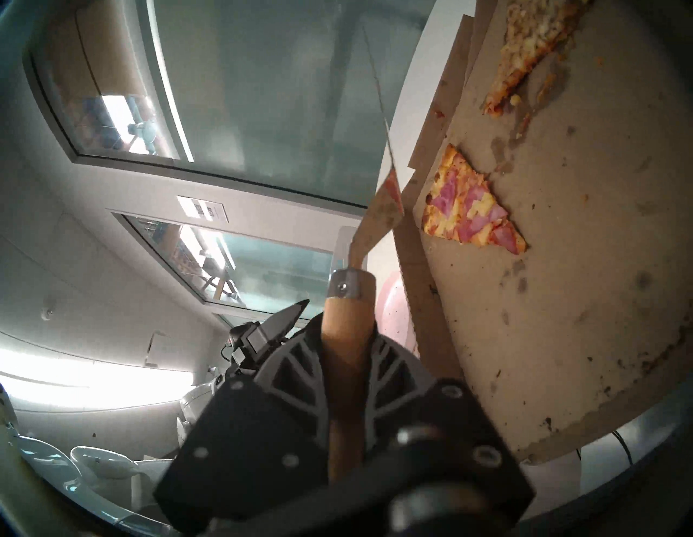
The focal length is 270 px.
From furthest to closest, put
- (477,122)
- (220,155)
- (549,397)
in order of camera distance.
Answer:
(220,155), (477,122), (549,397)

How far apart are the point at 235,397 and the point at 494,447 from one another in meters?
0.069

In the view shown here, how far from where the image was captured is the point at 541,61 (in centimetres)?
20.0

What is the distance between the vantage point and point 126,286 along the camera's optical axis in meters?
2.743

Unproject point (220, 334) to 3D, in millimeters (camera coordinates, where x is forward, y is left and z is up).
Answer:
(5238, 2523, -1480)

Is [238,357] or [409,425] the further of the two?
[238,357]

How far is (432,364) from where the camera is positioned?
271mm

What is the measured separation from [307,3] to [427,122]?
2.128ft

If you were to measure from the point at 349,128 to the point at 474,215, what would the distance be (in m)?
0.953

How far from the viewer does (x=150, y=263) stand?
2.668 metres

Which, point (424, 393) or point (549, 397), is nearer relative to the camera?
point (424, 393)

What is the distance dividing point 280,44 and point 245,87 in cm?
23.5

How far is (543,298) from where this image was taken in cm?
18.4

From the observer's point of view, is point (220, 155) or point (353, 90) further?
point (220, 155)

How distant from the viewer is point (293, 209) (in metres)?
1.510

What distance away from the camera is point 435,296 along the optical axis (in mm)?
344

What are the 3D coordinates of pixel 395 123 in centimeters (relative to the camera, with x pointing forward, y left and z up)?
(76.6, -16.0, 42.1)

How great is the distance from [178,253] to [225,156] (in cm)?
204.1

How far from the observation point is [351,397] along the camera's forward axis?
0.319ft

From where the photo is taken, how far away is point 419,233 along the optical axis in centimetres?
44.7

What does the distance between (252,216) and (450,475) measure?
5.627 ft

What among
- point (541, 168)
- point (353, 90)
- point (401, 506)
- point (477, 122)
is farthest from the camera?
point (353, 90)

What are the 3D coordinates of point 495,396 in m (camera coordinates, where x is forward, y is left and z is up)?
(0.208, -0.132, -0.117)
